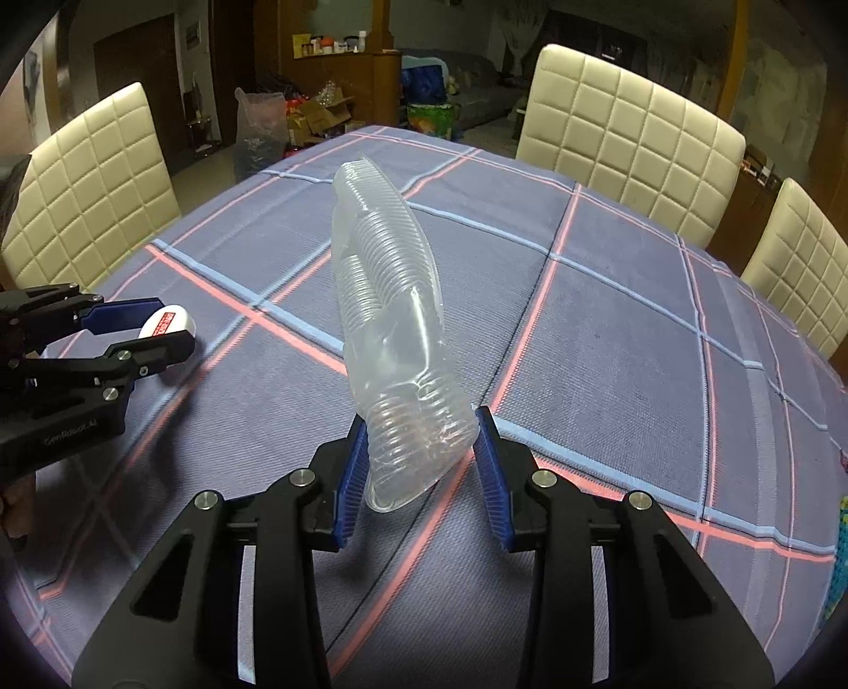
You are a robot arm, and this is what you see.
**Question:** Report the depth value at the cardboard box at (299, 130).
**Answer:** 1805 millimeters

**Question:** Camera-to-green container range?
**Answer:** 2100 millimeters

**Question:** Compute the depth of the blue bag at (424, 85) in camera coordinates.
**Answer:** 1980 millimeters

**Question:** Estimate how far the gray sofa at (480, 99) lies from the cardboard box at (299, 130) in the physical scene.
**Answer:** 2102 millimeters

